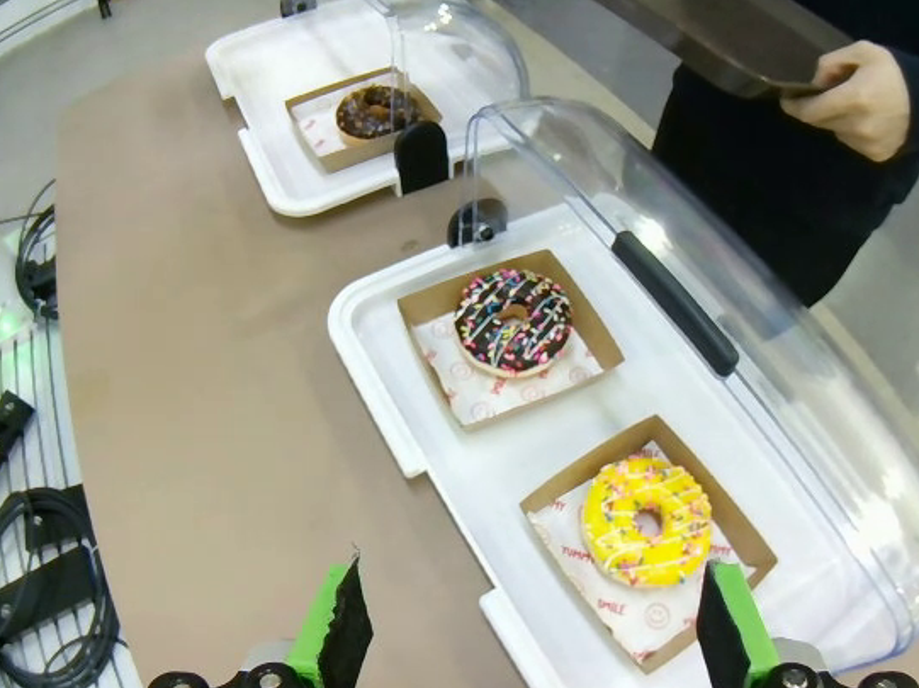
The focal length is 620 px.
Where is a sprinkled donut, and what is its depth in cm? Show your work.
Position in the image: (513, 316)
Edges: (456, 322), (571, 322)
Size in pixels = 571 - 456 = 115 px
Physical size: about 9.0 cm
Depth = focal length * physical size / size in pixels = 620 * 9.0 / 115 = 48.5 cm
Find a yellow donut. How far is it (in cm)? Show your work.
Position in the image: (634, 486)
Edges: (583, 522), (709, 522)
Size in pixels = 709 - 583 = 126 px
Physical size: about 8.9 cm
Depth = focal length * physical size / size in pixels = 620 * 8.9 / 126 = 43.8 cm
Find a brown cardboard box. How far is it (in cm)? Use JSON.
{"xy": [744, 537], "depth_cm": 41.7}
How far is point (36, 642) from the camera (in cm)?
47.2
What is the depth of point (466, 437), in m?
0.462
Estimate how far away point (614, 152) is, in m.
0.375
